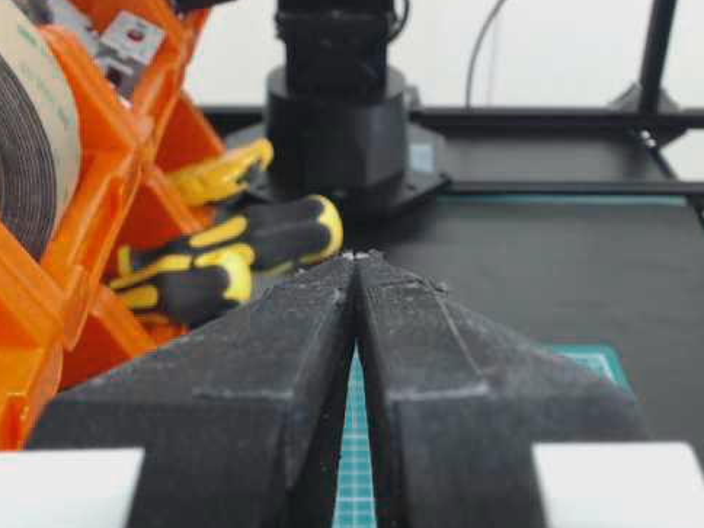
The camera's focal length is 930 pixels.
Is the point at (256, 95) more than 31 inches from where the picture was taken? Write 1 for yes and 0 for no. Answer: 1
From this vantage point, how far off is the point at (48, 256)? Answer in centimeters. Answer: 24.9 centimeters
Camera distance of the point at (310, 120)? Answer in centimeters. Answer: 76.0 centimeters
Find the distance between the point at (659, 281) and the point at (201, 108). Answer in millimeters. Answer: 475 millimeters
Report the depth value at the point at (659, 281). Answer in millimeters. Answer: 702 millimeters
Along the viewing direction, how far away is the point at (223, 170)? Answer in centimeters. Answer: 48.2 centimeters
